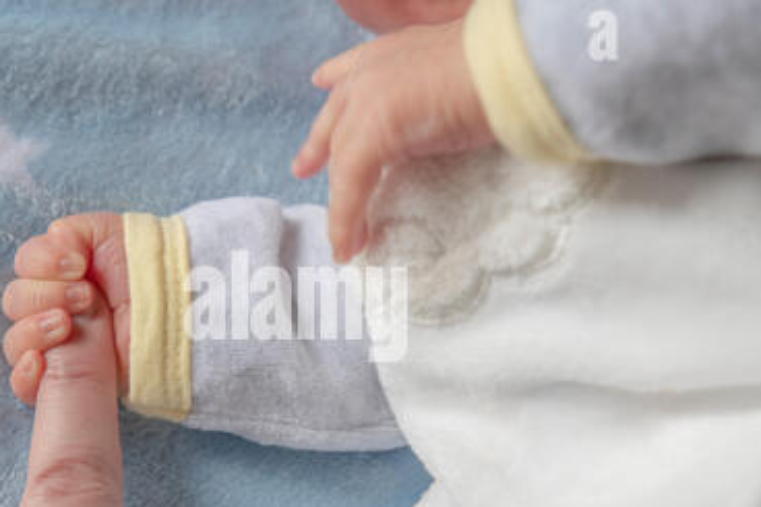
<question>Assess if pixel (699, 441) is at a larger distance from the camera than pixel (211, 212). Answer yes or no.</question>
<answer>No</answer>
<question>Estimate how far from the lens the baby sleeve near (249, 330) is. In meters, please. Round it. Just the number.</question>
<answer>0.28</answer>
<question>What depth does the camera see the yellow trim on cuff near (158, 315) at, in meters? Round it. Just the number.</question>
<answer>0.27</answer>
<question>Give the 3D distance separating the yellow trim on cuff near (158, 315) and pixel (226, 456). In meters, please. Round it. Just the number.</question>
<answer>0.03</answer>
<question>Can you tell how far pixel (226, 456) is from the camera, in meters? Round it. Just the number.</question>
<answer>0.29</answer>
